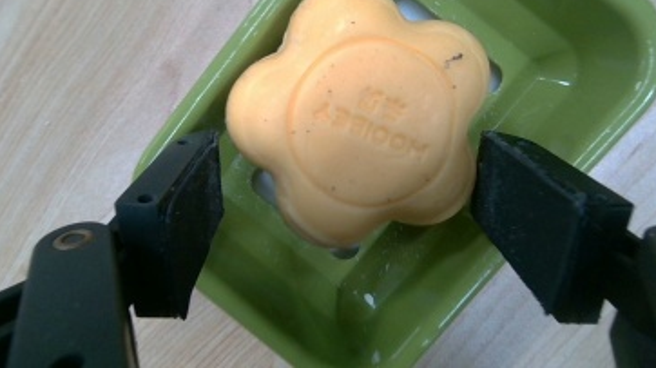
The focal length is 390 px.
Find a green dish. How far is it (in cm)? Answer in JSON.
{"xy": [568, 28], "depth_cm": 10.7}
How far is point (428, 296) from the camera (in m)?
0.109
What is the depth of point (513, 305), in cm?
13.7
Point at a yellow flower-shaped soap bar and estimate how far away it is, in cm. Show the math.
Position in the image: (354, 106)
Edge pixels: (287, 219), (446, 24)
Size in pixels = √((446 − 287)² + (219 − 24)²) = 252 px
Physical size ≈ 5.2 cm
Distance = focal length × physical size ÷ size in pixels = 390 × 5.2 ÷ 252 = 8.0 cm
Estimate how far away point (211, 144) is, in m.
0.096
